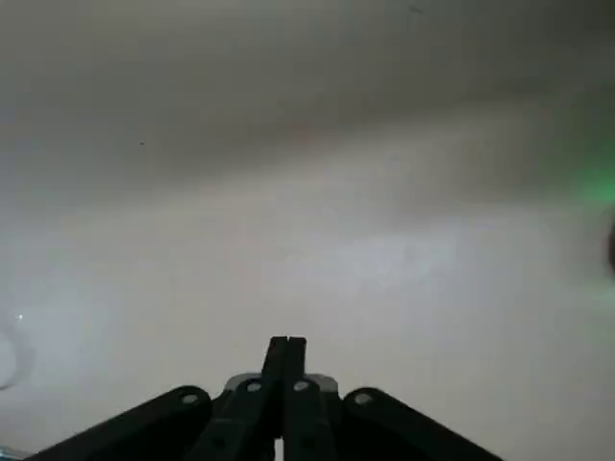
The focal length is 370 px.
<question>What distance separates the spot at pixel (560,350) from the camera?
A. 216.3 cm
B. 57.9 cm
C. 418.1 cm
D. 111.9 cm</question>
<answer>B. 57.9 cm</answer>
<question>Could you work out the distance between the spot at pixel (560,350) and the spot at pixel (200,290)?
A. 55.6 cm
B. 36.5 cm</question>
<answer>A. 55.6 cm</answer>
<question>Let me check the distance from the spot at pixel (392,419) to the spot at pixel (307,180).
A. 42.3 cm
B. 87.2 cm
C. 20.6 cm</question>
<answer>A. 42.3 cm</answer>
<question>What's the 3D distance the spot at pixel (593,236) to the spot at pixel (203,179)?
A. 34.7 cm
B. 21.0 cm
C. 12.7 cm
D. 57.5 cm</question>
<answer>D. 57.5 cm</answer>
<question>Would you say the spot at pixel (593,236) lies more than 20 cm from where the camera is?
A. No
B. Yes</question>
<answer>B. Yes</answer>
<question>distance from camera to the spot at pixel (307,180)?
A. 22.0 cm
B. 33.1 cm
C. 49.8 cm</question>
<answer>C. 49.8 cm</answer>
